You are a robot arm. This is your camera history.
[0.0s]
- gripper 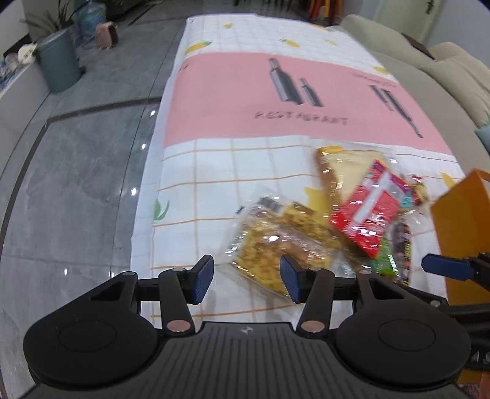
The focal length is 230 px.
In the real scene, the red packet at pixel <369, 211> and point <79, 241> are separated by 77.5 centimeters, point to point.
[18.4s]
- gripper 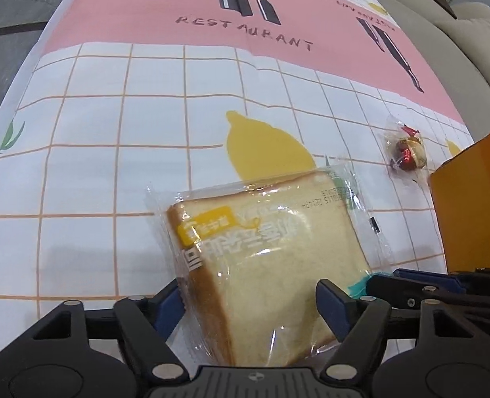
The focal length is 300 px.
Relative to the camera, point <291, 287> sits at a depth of 14.2 centimeters.
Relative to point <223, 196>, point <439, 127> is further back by 21.0 centimeters.
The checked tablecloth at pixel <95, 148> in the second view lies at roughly 17.8 centimeters from the camera.
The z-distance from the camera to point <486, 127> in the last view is 47.9 centimeters.
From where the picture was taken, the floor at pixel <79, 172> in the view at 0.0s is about 71.2 centimeters away.
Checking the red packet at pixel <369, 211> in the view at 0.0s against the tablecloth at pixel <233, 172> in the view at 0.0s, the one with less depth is the red packet.
